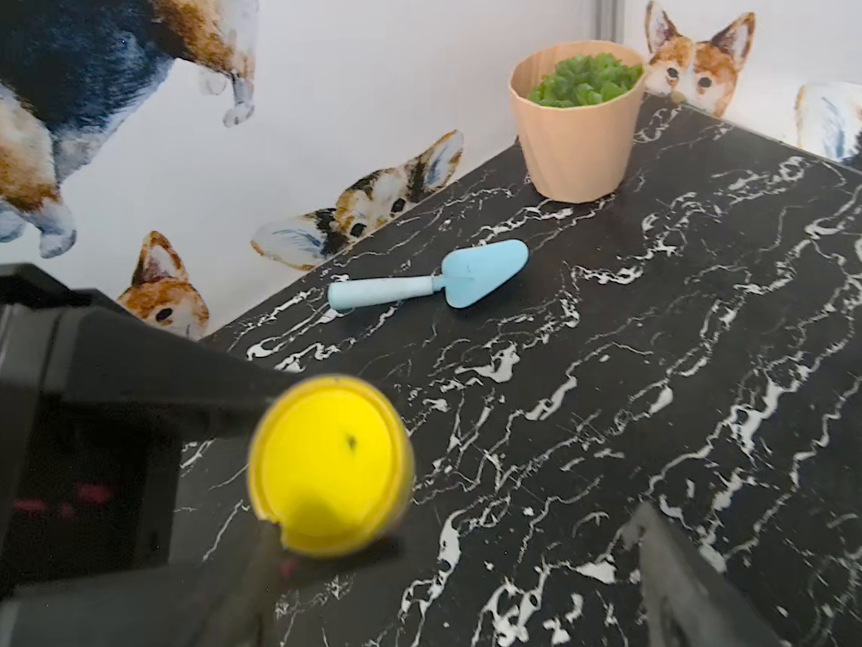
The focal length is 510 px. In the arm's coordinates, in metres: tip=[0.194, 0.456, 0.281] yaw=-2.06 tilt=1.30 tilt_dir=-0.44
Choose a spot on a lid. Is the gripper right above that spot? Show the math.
Lid: pixel (329, 469)
Spot straight below the gripper: below the picture
Offset right in the picture ≈ -0.025 m
Offset up in the picture ≈ 0.011 m
Picture right, in the arm's axes = (cos(yaw), sin(yaw)) = (cos(-2.06), sin(-2.06)) = (-0.470, -0.883)
Picture up, in the arm's axes = (-sin(yaw), cos(yaw)) = (0.883, -0.470)
Move = offset right · picture right + offset up · picture up = -0.025 · (-0.470, -0.883) + 0.011 · (0.883, -0.470) = (0.021, 0.017) m
Goal = tip + move = (0.194, 0.456) + (0.021, 0.017) = (0.215, 0.473) m
Distance to move = √(0.021² + 0.017²) = 0.027 m
Lined up (within 0.02 m)? 0.027 ≥ 0.02, so no
